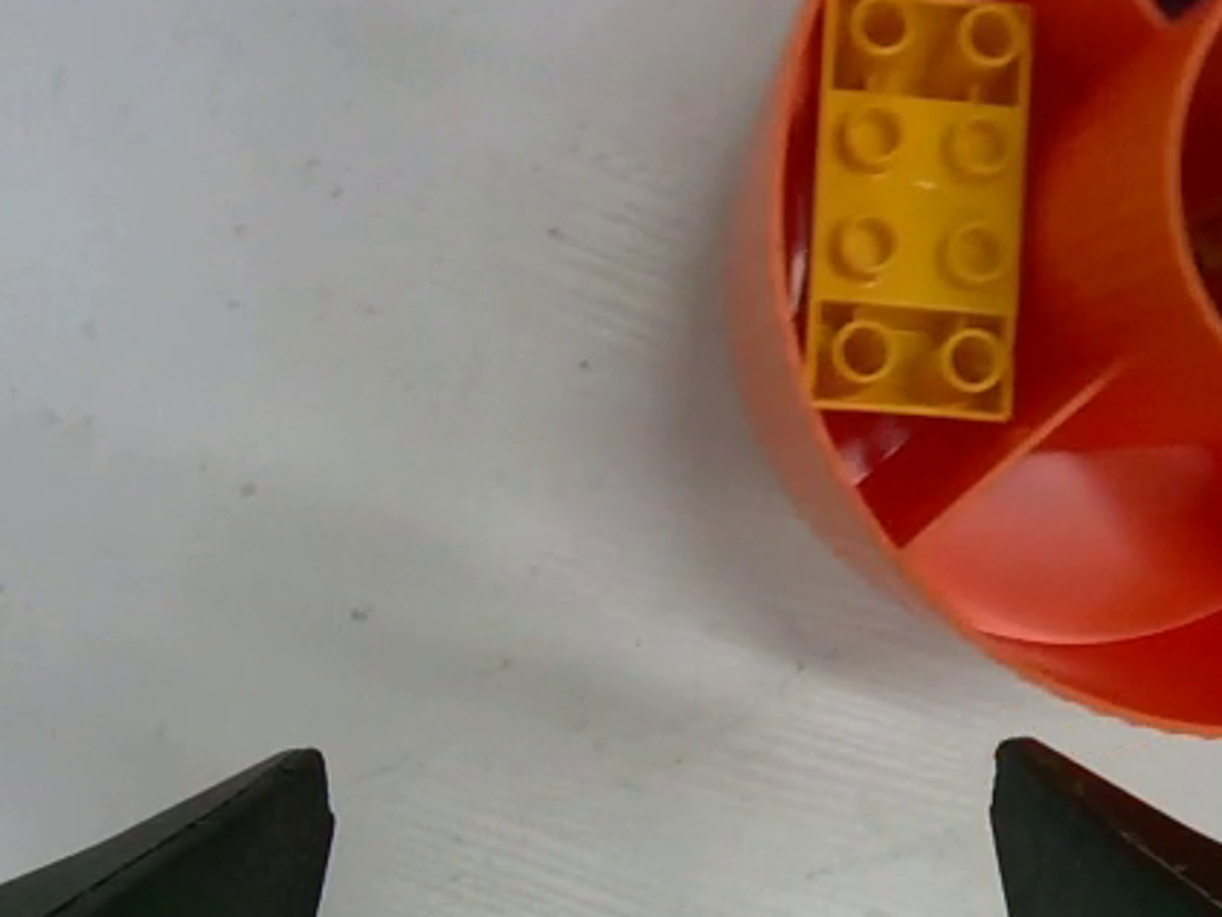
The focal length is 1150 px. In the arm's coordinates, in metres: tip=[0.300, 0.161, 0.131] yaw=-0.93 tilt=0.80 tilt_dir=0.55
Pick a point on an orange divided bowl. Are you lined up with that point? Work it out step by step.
Orange divided bowl: at (1200, 547)
Spot straight below the gripper: (634, 672)
Gap right in the image ~ 0.117 m
Gap up in the image ~ 0.026 m
Image right, in the arm's axes = (cos(yaw), sin(yaw)) = (cos(-0.93), sin(-0.93)) = (0.598, -0.802)
Image up, in the arm's axes = (-sin(yaw), cos(yaw)) = (0.802, 0.598)
Move = gap right * image right + gap up * image up = 0.117 * (0.598, -0.802) + 0.026 * (0.802, 0.598) = (0.091, -0.078) m
New position = tip + move = (0.300, 0.161) + (0.091, -0.078) = (0.391, 0.083) m
Distance to move = sqrt(0.091**2 + (-0.078)**2) = 0.120 m
Lined up (within 0.02 m)? 0.120 >= 0.02, so no
